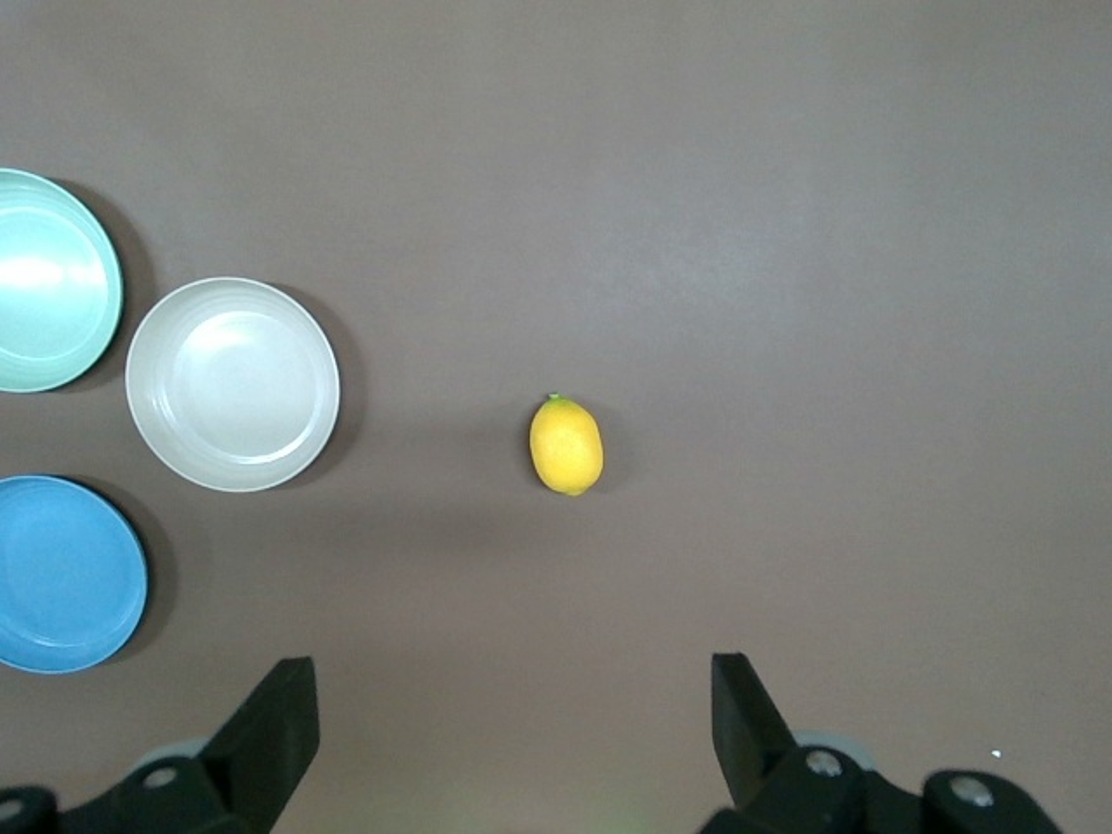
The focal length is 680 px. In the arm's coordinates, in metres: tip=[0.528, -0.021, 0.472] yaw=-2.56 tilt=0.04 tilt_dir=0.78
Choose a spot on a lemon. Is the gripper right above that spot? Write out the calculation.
Lemon: at (567, 443)
Where the gripper would land: (560, 428)
Gap right in the image ≈ 0.006 m
Gap up in the image ≈ -0.013 m
Image right, in the arm's axes = (cos(yaw), sin(yaw)) = (cos(-2.56), sin(-2.56)) = (-0.836, -0.549)
Image up, in the arm's axes = (-sin(yaw), cos(yaw)) = (0.549, -0.836)
Move = gap right × image right + gap up × image up = 0.006 × (-0.836, -0.549) + (-0.013) × (0.549, -0.836) = (-0.012, 0.008) m
New position = tip + move = (0.528, -0.021) + (-0.012, 0.008) = (0.516, -0.013) m
Length of the move = √((-0.012)² + 0.008²) = 0.014 m
Lined up (within 0.02 m)? 0.014 < 0.02, so yes
